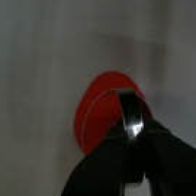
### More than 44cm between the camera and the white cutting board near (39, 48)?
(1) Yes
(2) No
2

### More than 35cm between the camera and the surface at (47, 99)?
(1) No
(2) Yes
1

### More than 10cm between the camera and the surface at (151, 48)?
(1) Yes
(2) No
1

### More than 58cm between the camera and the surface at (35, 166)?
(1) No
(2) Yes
1

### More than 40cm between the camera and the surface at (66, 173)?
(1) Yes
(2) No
2

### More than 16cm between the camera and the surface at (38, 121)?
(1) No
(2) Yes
2

